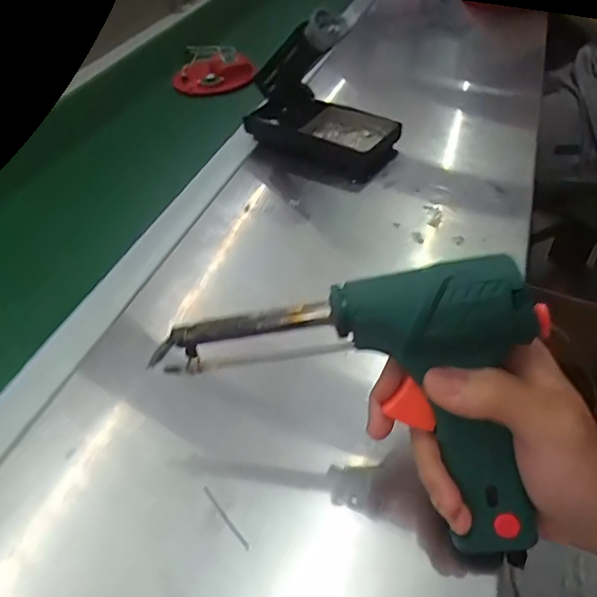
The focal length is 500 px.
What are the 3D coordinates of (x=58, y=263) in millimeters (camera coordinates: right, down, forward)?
(-588, -87, 1235)

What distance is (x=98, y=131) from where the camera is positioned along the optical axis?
1.088m

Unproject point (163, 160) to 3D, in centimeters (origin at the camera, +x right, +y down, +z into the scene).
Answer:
(-29.7, -30.5, 110.8)

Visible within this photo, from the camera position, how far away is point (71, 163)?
3.709 feet

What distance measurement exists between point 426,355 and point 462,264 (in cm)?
4.5

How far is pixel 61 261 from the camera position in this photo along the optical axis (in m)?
1.237

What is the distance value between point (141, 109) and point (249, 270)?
751 mm

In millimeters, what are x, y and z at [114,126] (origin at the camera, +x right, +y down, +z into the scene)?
(-395, -368, 1080)

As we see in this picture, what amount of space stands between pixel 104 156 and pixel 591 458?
1.131 metres

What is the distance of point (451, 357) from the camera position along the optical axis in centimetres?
22.9

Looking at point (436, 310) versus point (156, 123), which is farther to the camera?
point (156, 123)

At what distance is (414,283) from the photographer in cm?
23.0

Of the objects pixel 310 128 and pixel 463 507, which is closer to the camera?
pixel 463 507

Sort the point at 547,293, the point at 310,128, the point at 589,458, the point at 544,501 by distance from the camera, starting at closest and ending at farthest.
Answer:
the point at 589,458, the point at 544,501, the point at 310,128, the point at 547,293

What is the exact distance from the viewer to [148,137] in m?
1.089

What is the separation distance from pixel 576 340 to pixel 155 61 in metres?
0.981

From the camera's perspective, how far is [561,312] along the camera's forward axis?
0.907m

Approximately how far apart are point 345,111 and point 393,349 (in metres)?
0.442

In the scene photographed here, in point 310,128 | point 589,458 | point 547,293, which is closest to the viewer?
point 589,458

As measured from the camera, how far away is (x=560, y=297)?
2.874ft

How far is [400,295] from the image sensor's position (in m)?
0.229

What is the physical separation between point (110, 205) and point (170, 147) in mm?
215

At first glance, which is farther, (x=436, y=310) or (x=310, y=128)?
(x=310, y=128)
